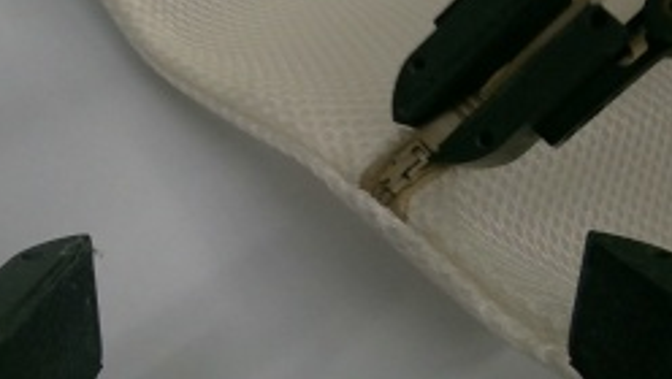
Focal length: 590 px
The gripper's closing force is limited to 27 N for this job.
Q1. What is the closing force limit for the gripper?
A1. The gripper's closing force is limited to 27 N.

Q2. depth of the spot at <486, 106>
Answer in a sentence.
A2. The depth is 120 mm.

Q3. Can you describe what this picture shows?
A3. A dark robot gripper reaches to the edge of a cream-coloured mesh fabric item lying on a pale surface, with two dark gripper fingers at the lower corners.

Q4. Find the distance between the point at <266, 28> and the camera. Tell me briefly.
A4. Around 215 mm.

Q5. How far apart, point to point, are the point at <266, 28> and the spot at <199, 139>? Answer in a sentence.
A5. It comes to 49 mm.

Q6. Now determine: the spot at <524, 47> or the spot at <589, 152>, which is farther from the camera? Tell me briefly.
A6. the spot at <589, 152>

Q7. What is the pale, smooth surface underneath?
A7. The cream mesh fabric item

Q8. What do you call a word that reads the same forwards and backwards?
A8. A palindrome

